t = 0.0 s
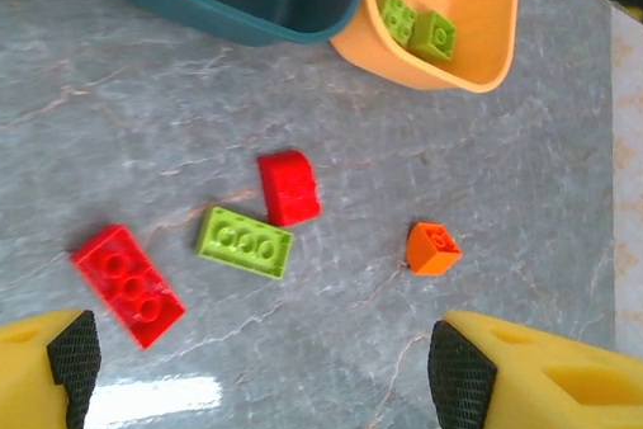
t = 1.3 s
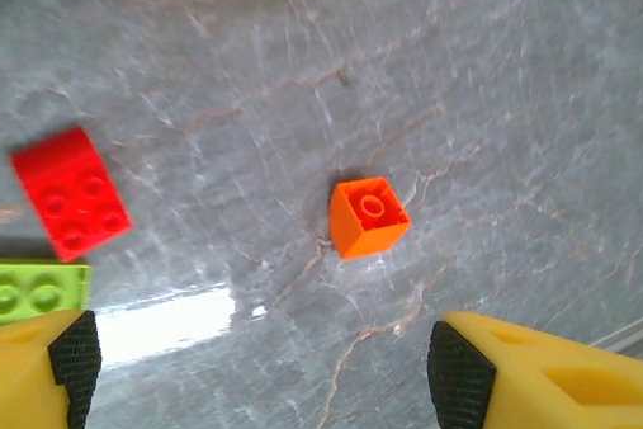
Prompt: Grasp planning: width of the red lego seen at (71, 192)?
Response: 1.2in

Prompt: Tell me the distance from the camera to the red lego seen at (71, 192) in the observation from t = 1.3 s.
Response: 7.9in

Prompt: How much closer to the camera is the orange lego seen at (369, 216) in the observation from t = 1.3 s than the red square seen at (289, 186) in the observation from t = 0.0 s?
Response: 2.8in

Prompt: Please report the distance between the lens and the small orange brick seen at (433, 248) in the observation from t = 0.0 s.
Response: 15.5in

